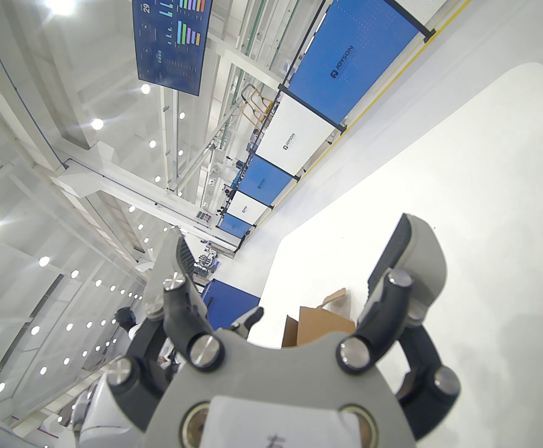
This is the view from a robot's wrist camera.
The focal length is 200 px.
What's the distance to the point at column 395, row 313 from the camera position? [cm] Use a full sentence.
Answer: The point at column 395, row 313 is at a depth of 6.6 cm.
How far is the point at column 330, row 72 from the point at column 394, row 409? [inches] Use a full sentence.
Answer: A straight line from the point at column 330, row 72 to the point at column 394, row 409 would be 134.2 in long.
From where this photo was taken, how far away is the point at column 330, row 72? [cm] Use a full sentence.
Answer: The camera sees the point at column 330, row 72 at a depth of 272.5 cm.
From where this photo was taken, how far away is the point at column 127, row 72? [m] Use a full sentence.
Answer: The camera is separated from the point at column 127, row 72 by 3.560 m.
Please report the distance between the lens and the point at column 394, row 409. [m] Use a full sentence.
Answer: From the viewpoint of this photo, the point at column 394, row 409 is 0.047 m away.
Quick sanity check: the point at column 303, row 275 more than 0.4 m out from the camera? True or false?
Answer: True
